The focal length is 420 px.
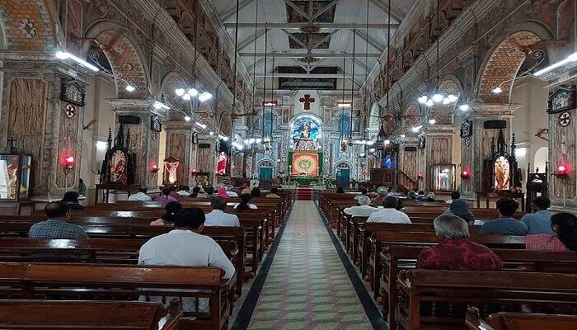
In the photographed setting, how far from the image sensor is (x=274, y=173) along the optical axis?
1364 inches

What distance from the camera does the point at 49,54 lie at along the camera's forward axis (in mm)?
7496

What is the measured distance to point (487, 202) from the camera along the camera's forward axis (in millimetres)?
10812

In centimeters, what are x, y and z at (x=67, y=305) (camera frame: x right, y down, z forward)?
(-85, 54, 163)

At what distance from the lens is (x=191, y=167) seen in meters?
16.4

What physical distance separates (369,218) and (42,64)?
6.31 meters

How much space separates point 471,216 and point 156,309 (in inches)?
236

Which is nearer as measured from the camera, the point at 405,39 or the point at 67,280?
the point at 67,280

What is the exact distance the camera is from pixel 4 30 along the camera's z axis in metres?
7.46

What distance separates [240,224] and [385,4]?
16.9 m

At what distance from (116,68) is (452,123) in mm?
11520

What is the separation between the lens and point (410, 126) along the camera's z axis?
19.4m

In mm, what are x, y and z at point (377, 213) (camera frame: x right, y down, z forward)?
(1236, 672, 5926)

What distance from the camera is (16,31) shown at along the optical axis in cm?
750

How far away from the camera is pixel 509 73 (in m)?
11.0

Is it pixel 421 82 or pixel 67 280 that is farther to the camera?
pixel 421 82

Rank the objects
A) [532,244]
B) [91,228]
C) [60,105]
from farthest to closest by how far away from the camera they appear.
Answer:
[60,105]
[91,228]
[532,244]

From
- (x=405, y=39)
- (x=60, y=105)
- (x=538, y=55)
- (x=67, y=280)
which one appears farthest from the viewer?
(x=405, y=39)

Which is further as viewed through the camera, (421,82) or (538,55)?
(421,82)

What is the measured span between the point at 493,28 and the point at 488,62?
812 millimetres

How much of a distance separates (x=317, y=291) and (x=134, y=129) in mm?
8529

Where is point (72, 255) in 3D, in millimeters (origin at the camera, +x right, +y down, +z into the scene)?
(-1818, 761, 3584)

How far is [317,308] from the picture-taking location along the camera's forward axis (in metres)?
4.39
